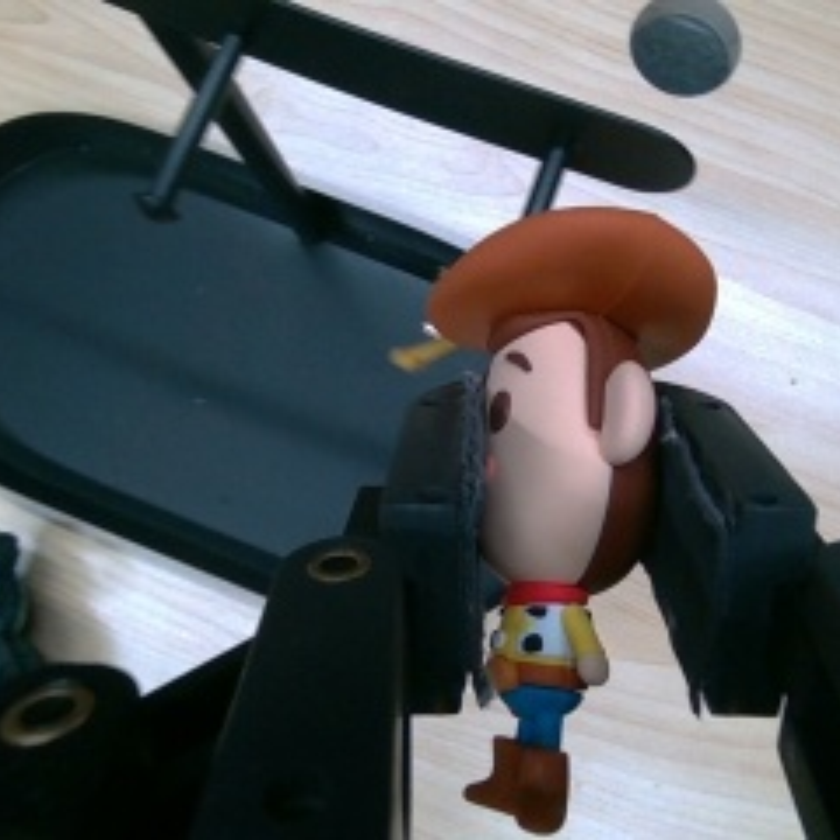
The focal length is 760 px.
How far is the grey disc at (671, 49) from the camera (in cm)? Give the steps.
Real span ≈ 4.6 cm
Edges: (631, 49), (740, 49)
Span in the image = 740 − 631 = 109 px
Distance = focal length × real span ÷ span in the image = 760 × 4.6 ÷ 109 = 32.1 cm
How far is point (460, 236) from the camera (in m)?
0.328
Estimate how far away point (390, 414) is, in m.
0.322
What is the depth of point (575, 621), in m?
0.088
